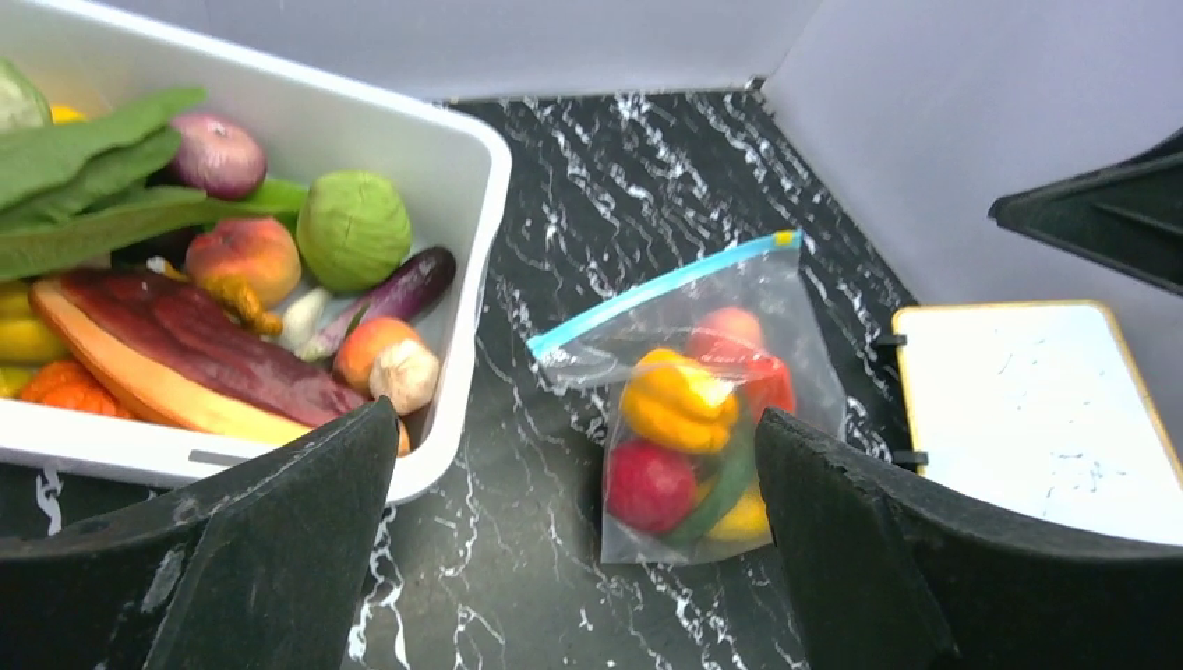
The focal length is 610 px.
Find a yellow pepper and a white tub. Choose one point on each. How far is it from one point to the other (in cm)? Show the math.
Yellow pepper: at (680, 405), depth ≈ 44.0 cm
White tub: at (96, 55), depth ≈ 43.1 cm
Difference across the image ≈ 49.3 cm
Depth difference = 44.0 - 43.1 = 0.9 cm
Total distance = sqrt(difference across the image^2 + depth difference^2) = sqrt(49.3^2 + 0.9^2) = 49.3 cm
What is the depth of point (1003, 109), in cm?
69.3
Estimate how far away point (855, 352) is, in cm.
69.6
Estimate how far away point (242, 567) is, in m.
0.08
